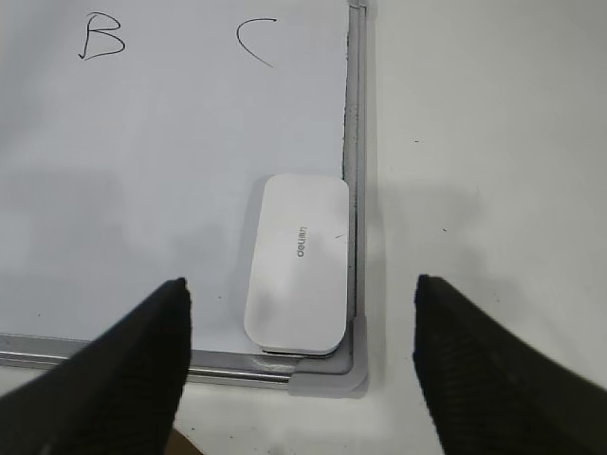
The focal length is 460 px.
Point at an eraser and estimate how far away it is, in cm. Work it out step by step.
Location: (300, 264)
Opposite edges: (252, 261), (346, 267)
Apparent size = sqrt((346 - 252)^2 + (267 - 261)^2) = 94 px
Actual size ≈ 6.1 cm
Depth = focal length * actual size / apparent size = 460 * 6.1 / 94 = 29.9 cm
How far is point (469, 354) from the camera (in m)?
0.088
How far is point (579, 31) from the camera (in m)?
0.522
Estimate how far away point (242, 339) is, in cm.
30.6
